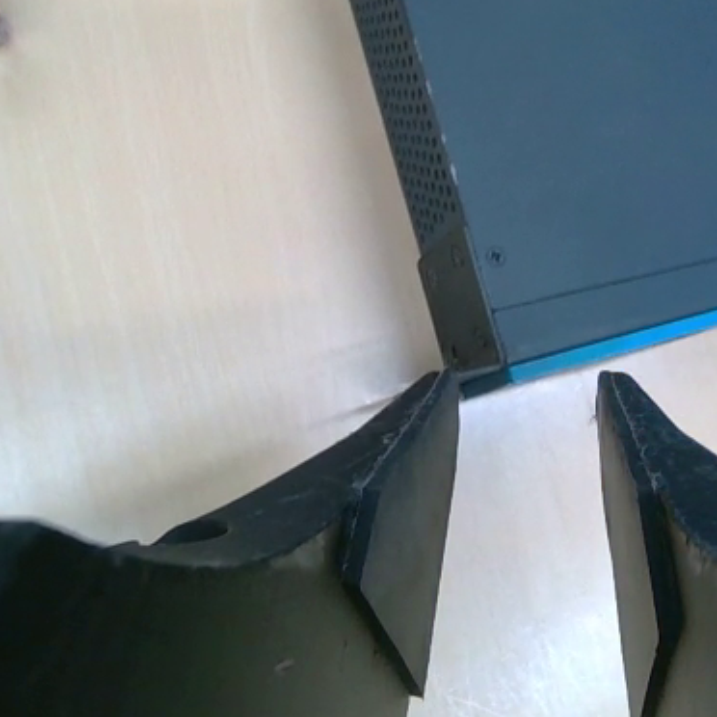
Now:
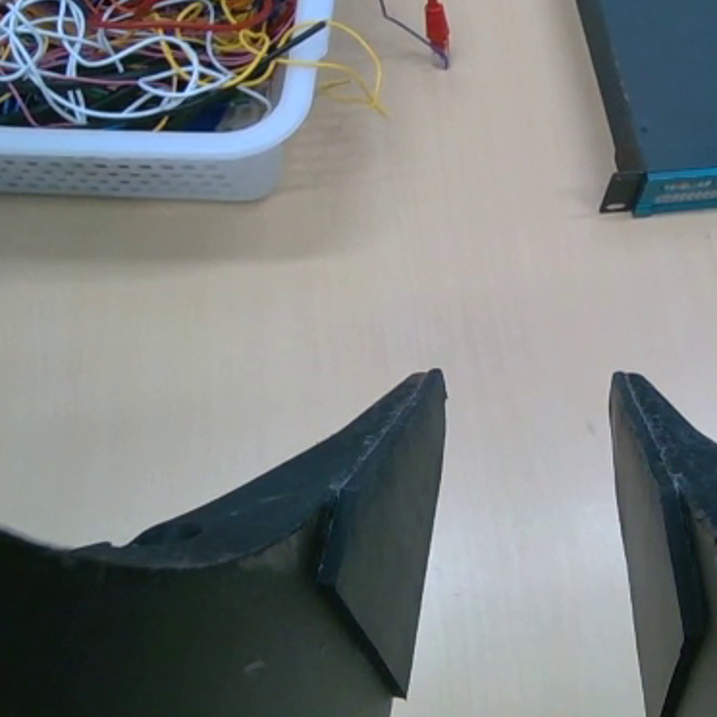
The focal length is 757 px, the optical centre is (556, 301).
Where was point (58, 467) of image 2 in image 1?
out of view
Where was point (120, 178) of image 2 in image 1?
out of view
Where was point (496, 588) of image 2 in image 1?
out of view
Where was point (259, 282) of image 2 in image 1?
out of view
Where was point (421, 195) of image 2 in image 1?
out of view
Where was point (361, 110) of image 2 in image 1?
out of view
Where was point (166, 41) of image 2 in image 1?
out of view
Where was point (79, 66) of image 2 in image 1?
out of view
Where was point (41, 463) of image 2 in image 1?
out of view
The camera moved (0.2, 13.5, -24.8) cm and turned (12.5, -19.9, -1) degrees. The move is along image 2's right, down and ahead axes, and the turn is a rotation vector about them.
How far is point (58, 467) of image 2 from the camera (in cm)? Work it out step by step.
Match in image 1: out of view, so can't triangulate
Depth by eye ≈ 36.8 cm
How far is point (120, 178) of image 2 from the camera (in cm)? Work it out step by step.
Match in image 1: out of view, so can't triangulate
Depth by eye ≈ 39.8 cm
